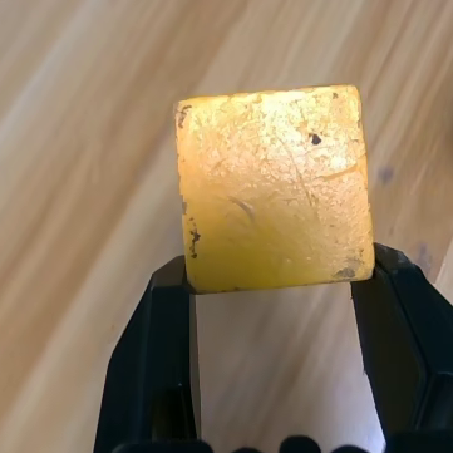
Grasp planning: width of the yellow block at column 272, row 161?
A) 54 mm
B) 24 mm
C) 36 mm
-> C)
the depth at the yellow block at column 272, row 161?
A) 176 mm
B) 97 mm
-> B)
